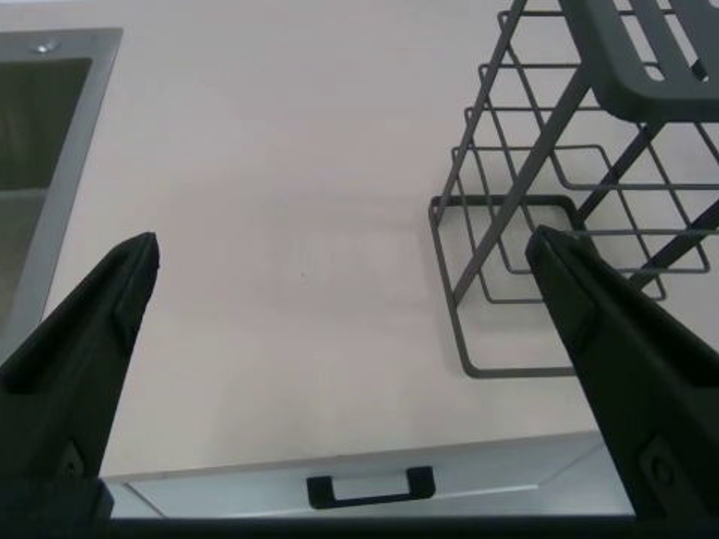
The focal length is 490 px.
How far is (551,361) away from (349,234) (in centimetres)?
17.3

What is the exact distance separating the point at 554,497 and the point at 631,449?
519 mm

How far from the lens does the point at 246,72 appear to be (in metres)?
0.51

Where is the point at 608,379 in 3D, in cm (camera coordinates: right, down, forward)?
(5.0, 2.2, 10.4)

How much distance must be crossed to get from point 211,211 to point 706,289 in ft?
1.27

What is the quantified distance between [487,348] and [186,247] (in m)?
0.23

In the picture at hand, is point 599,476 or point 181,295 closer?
point 181,295

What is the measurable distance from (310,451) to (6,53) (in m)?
0.54

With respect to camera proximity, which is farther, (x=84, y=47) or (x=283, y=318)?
(x=84, y=47)

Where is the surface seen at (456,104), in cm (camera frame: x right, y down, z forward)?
(9.7, -16.9, 51.4)

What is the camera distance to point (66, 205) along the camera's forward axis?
1.231 ft

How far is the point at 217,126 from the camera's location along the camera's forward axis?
1.494ft

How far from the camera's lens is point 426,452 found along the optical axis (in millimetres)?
309

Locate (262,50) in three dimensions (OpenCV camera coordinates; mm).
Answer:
(-108, -245, 539)

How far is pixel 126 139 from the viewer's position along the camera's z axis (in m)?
0.43

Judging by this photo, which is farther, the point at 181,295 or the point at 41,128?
the point at 41,128

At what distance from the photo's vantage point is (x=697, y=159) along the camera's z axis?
1.639 feet

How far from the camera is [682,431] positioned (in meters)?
0.08

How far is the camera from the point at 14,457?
6.5 cm

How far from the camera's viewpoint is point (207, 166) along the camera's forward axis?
16.64 inches

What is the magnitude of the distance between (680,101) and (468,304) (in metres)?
0.20
